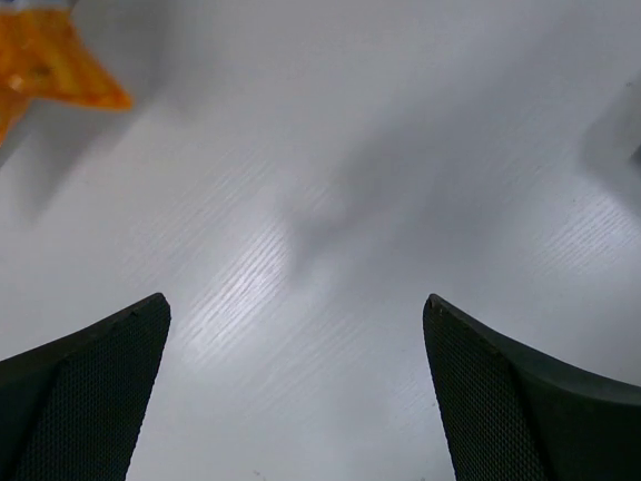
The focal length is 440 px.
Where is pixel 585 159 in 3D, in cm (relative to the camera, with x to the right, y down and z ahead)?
(17.4, -5.3, 29.0)

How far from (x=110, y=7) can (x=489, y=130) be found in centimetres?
27.4

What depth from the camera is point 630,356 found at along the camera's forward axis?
29.8 centimetres

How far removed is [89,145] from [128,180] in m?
0.039

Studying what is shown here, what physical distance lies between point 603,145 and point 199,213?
0.276 m

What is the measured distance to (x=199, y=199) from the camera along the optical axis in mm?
311

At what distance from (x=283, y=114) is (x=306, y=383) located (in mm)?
193

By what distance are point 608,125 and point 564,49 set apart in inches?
2.22

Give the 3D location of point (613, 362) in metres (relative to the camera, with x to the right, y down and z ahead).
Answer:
(0.201, 0.084, 0.299)

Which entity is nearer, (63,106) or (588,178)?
(588,178)

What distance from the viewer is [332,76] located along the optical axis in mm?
297

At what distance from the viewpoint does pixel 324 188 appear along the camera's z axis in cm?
30.4

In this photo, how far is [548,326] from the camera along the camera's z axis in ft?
0.987

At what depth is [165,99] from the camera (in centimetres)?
30.7

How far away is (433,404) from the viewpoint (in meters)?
0.312

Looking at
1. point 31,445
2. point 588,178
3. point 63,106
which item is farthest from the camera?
point 63,106

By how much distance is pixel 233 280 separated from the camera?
0.315 m

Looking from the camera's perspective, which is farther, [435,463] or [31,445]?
[435,463]

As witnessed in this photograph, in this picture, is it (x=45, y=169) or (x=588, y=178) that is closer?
(x=588, y=178)

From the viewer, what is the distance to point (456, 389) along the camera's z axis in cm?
11.5

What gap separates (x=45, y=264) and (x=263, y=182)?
0.180m

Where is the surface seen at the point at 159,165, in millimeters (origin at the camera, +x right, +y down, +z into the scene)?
(-115, -54, 311)

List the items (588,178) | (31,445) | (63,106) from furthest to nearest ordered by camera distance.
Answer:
(63,106)
(588,178)
(31,445)
